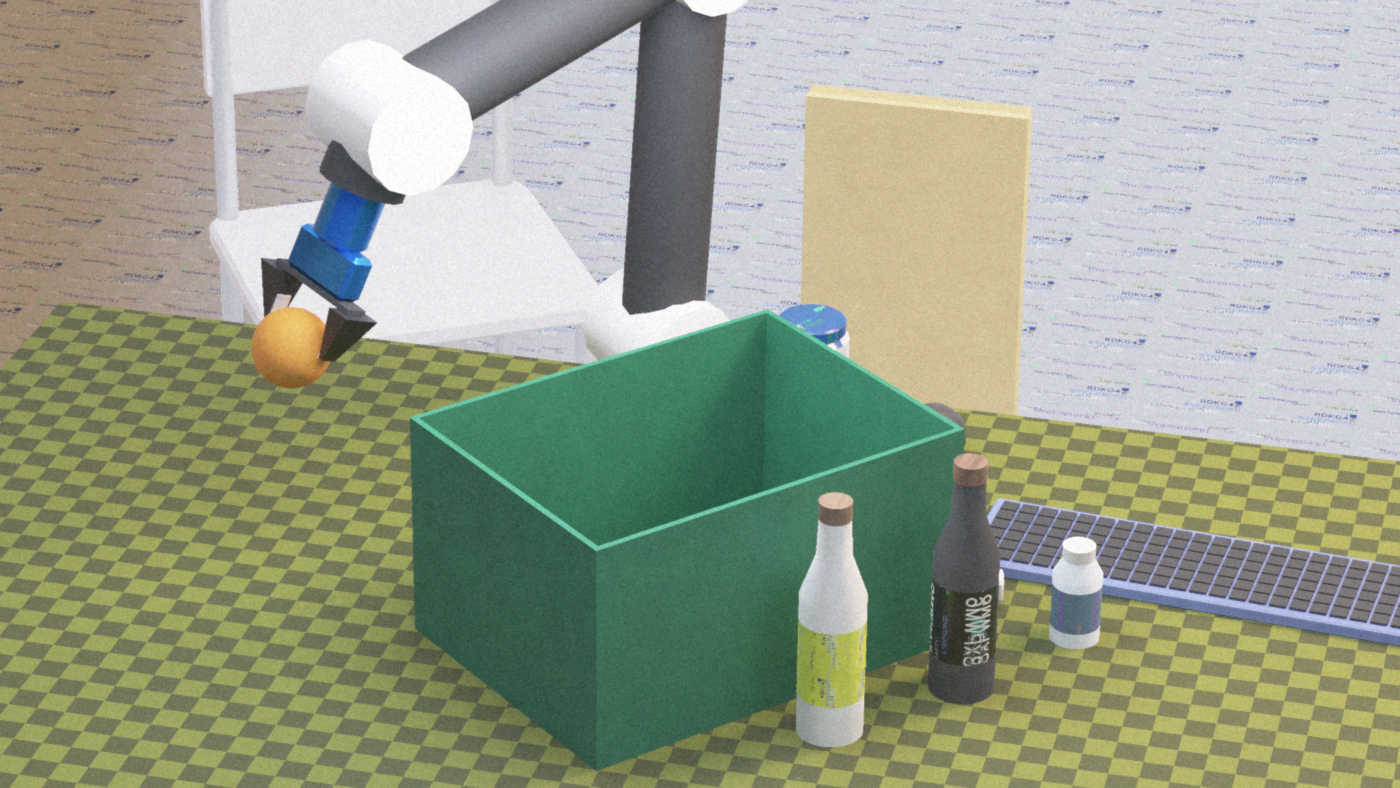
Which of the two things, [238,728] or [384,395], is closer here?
[238,728]

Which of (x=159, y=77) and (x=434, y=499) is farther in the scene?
(x=159, y=77)

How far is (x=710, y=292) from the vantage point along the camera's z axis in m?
6.441

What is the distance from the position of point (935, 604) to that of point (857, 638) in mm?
111

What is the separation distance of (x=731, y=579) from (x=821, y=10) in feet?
12.874

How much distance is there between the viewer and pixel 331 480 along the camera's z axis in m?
4.129

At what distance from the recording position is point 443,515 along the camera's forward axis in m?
3.767

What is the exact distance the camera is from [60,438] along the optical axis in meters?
4.203

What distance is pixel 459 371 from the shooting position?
4.346m

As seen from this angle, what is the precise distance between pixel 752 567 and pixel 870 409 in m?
0.265

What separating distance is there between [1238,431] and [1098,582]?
7.404ft

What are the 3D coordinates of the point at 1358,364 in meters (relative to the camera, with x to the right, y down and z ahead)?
(0.982, -0.044, 6.241)

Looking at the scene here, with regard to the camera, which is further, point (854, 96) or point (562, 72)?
point (562, 72)

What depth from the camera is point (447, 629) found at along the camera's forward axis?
12.527 ft

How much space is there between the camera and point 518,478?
3869mm

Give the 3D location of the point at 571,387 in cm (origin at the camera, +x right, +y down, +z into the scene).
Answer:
(-11.9, -0.6, 386.4)

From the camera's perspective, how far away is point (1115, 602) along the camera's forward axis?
3928 millimetres

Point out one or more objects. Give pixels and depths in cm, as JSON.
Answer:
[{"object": "keyboard", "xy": [1207, 571], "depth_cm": 394.8}]
